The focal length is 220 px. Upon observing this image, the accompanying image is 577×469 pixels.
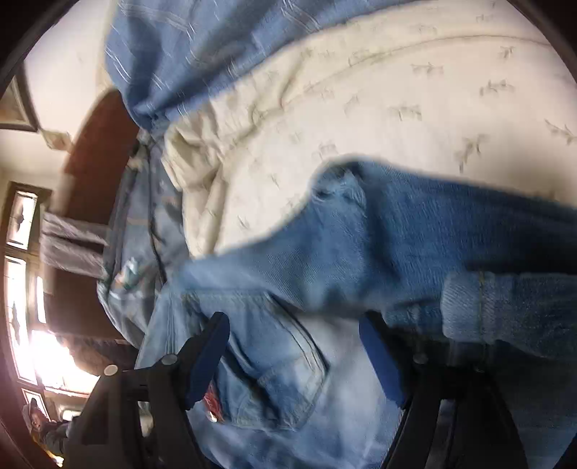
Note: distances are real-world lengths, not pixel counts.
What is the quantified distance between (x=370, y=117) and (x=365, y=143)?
2.4 cm

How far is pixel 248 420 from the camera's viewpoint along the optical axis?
130 millimetres

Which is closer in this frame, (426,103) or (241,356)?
(426,103)

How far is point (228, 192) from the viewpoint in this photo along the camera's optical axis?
28.5 centimetres

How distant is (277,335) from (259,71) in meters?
0.331

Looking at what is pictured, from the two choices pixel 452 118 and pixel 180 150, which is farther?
pixel 180 150

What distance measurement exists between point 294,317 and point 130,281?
355 mm

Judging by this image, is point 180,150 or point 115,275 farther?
point 115,275

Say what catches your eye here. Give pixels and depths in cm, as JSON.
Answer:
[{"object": "quilt", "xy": [360, 108], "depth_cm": 13.9}, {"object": "back pocket", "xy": [284, 382], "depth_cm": 12.4}]

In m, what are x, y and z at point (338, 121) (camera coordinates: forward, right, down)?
(0.155, 0.037, -0.107)

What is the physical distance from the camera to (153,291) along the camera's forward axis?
30.9 centimetres

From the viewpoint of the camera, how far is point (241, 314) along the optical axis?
140mm

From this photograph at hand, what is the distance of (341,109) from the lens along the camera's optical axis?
0.155m

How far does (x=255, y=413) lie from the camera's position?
12.8 cm

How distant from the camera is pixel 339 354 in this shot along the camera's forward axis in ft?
0.355

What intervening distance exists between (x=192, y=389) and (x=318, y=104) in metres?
0.235

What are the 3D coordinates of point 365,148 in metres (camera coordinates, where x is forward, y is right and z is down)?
(0.131, 0.049, -0.070)

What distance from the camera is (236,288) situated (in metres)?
0.143
